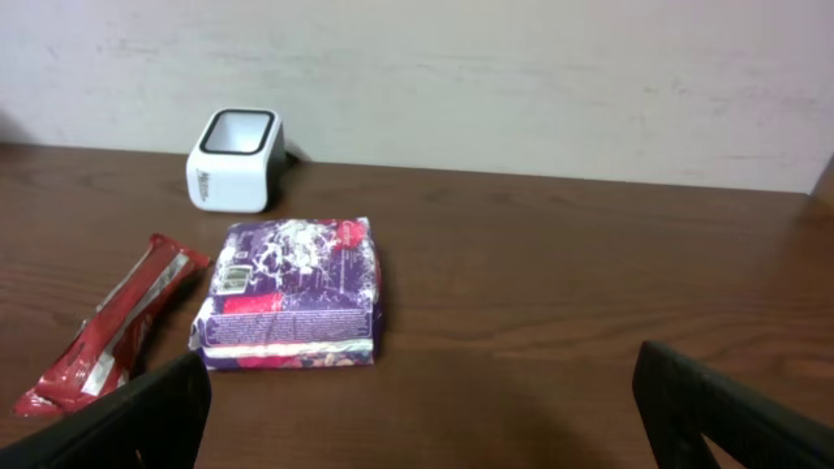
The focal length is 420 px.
If something moved straight from the lens to each object at the same pace, which trip, to the white barcode scanner or the purple snack pack, would be quicker?
Answer:
the purple snack pack
If someone looks at a mirrored copy of this photo, which side, left or right, should they search for the purple snack pack?
Answer:
right
Suppose someone pokes the purple snack pack so it slides left in the picture; does it go away from the centre or toward the centre of the frame?
Answer:
away from the centre
